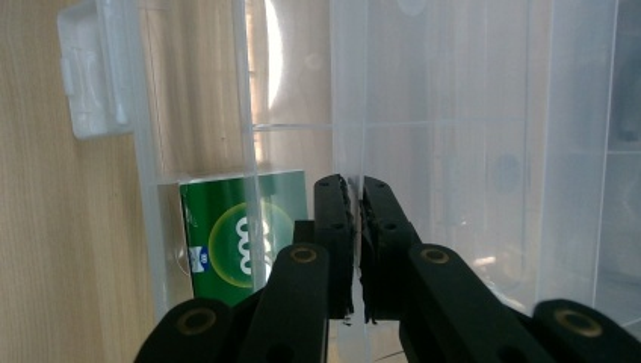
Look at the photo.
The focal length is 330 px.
Let me know how far beyond the green pack at (229,233) the surface at (141,227) sits along the viewing direction. Answer in centimetres. Write numbers in words.
Six centimetres.
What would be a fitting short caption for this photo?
Gripper over a clear plastic container holding a green pack
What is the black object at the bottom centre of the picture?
a robot gripper
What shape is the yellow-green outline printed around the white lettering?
a circle
What depth would a depth sensor at the camera report for the surface at (186,124)? Answer in centimetres. Write numbers in words.
Twenty-five centimetres.
Need to know the nearer one: the surface at (219,15) or the surface at (371,295).
The surface at (371,295).
